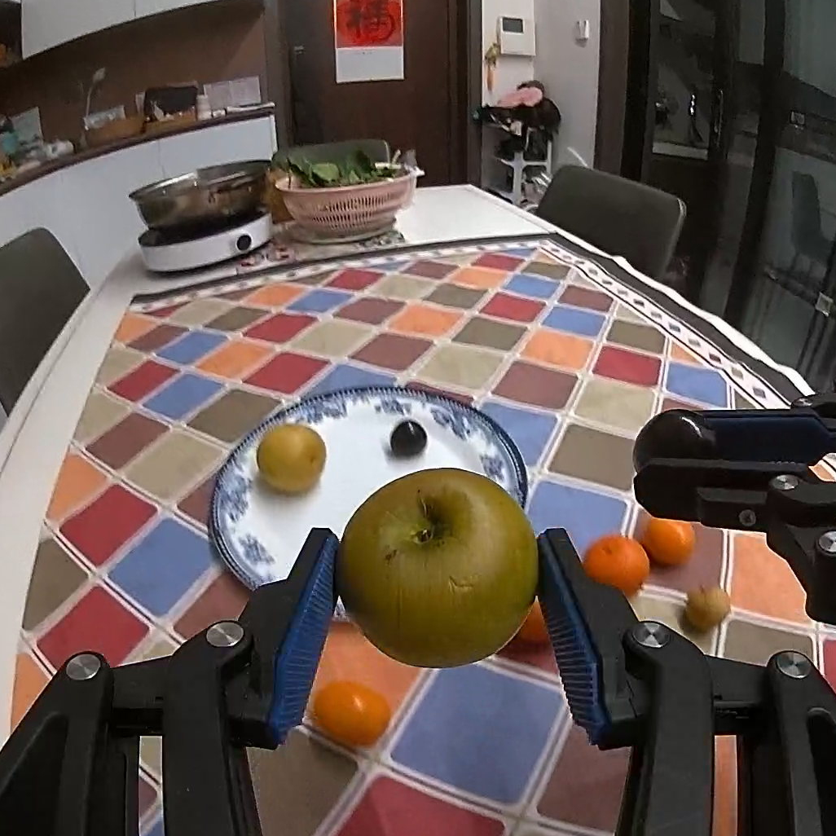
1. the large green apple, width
1.7 inches.
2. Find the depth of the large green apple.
3.8 inches.
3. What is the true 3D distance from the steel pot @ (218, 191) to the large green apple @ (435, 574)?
29.8 inches.
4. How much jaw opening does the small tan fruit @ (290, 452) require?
1.8 inches.
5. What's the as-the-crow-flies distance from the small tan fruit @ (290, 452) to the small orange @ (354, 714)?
7.0 inches.
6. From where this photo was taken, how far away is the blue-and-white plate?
12.2 inches.
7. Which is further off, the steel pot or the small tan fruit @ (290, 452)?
The steel pot.
